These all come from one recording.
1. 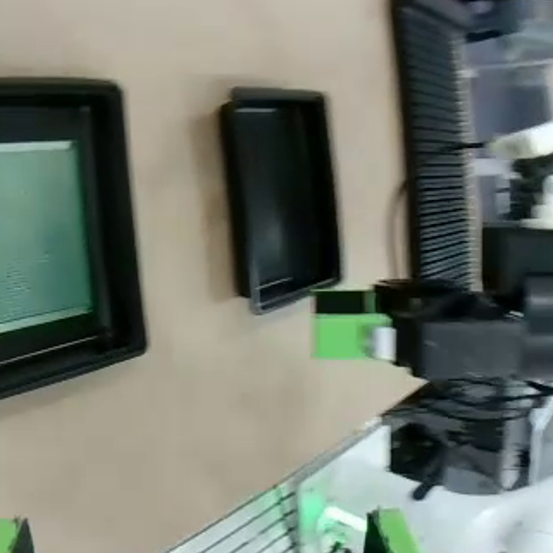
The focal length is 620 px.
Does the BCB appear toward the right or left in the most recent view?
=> left
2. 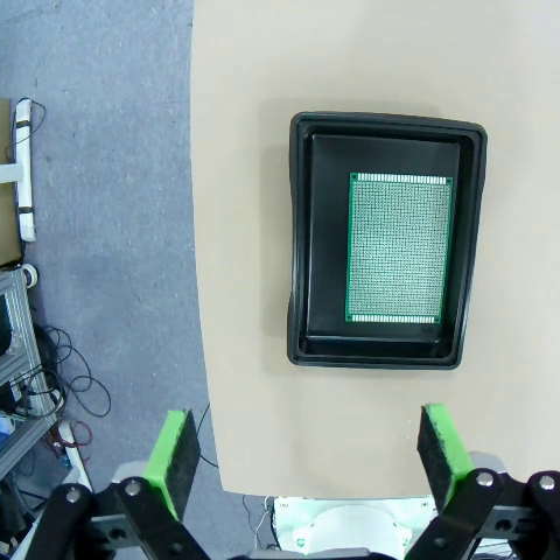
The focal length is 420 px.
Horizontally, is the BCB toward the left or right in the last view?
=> right
